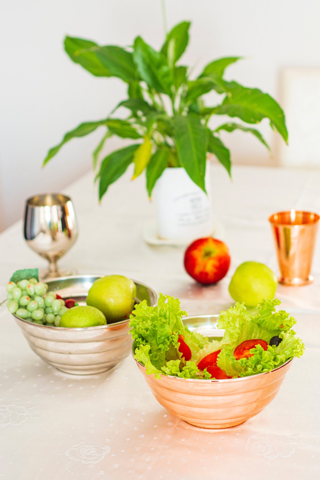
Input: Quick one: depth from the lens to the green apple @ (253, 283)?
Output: Somewhere near 1.2 m.
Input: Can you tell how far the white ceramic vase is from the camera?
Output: It's 1.4 m away.
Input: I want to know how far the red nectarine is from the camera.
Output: Its depth is about 1.2 m.
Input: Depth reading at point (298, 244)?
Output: I'd estimate 1.2 m.
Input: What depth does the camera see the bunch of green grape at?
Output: 1.0 m from the camera.
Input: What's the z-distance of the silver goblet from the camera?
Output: About 1.3 m.
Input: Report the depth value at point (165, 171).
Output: Close to 1.4 m.
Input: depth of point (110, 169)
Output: About 1.4 m.
